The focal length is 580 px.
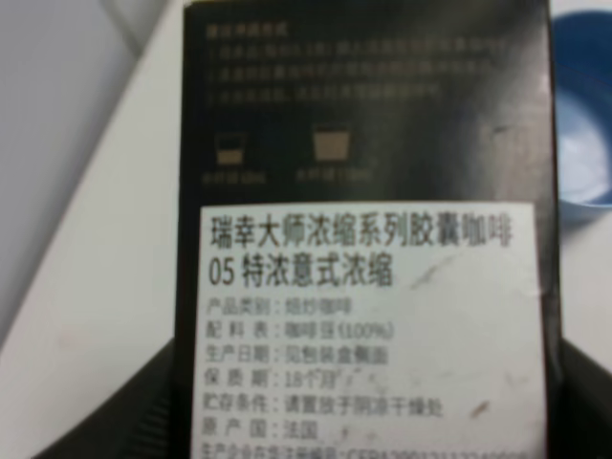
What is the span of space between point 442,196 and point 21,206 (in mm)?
325

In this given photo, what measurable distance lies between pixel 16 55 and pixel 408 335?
1.070 feet

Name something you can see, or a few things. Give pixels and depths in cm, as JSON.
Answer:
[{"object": "box", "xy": [363, 172], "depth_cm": 8.2}]

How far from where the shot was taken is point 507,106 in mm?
82

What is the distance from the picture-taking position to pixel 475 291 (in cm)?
7.9

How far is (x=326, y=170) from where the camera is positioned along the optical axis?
83mm

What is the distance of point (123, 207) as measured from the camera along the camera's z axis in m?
0.352

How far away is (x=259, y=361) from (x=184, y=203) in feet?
0.083

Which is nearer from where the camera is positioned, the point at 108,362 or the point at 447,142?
the point at 447,142

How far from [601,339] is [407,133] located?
0.883 feet

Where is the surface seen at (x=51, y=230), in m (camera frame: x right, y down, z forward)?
(-0.157, 0.003, 0.364)

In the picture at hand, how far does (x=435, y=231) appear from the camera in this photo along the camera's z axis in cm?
8.0

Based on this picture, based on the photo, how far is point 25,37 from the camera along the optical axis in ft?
1.092

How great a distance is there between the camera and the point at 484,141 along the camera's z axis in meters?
0.081

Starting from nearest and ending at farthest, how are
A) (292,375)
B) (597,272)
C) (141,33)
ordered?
(292,375) < (597,272) < (141,33)

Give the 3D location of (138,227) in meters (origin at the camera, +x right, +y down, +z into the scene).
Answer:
(-0.099, 0.001, 0.347)

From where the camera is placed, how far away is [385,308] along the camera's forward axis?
8.0cm
